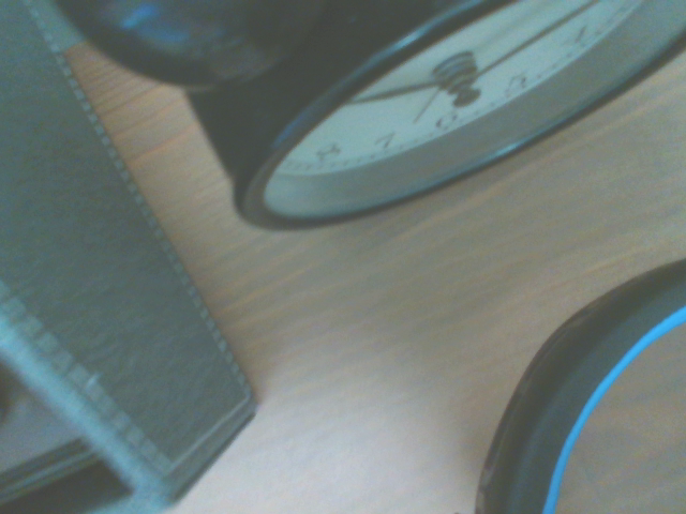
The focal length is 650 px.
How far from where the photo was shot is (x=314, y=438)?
0.18 meters

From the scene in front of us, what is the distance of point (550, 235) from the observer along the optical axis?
17.1cm

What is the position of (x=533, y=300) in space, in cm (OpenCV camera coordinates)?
(5.0, 1.3, 17.2)

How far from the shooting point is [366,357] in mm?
175

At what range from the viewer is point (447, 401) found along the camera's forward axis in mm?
176

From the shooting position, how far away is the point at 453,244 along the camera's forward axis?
6.77 inches

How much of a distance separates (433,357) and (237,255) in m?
0.06

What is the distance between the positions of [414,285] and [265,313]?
0.04m

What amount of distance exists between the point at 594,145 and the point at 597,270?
33 millimetres

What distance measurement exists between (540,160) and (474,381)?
0.201 feet

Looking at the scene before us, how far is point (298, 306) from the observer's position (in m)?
0.17

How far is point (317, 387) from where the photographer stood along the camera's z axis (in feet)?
0.58

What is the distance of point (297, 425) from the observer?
0.18 metres

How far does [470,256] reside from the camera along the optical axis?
0.17 metres

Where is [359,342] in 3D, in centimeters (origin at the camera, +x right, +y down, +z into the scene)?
(0.4, 2.5, 17.5)

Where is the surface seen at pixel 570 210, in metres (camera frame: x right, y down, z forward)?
(0.059, -0.011, 0.170)

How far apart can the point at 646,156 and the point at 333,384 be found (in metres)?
0.10

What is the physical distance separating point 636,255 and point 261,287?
0.10 meters
